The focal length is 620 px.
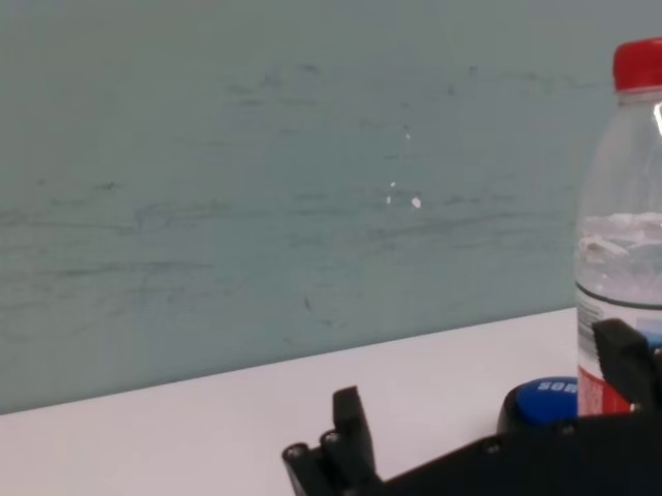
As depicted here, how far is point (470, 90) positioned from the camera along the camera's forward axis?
21.02 inches

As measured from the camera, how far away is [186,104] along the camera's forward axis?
0.464m

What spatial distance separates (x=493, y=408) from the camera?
0.428 meters

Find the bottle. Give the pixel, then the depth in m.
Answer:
[623,227], 0.246 m

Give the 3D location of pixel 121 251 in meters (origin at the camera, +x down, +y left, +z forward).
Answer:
(-0.006, 0.164, 0.472)

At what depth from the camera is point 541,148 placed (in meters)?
0.569

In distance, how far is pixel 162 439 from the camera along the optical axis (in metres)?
0.415

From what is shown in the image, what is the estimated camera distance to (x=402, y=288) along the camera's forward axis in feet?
1.819

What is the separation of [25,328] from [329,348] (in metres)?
0.239

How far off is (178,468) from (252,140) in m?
0.246

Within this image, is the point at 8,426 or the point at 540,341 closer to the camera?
the point at 8,426

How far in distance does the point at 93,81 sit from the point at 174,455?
262mm

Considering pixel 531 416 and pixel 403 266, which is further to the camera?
pixel 403 266

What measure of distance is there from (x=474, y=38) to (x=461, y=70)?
2.8cm

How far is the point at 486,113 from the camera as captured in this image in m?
0.544

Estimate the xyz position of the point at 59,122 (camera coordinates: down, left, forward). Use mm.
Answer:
(-96, 195, 440)

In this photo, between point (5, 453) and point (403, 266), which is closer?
point (5, 453)

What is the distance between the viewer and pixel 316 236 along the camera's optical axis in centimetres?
51.8
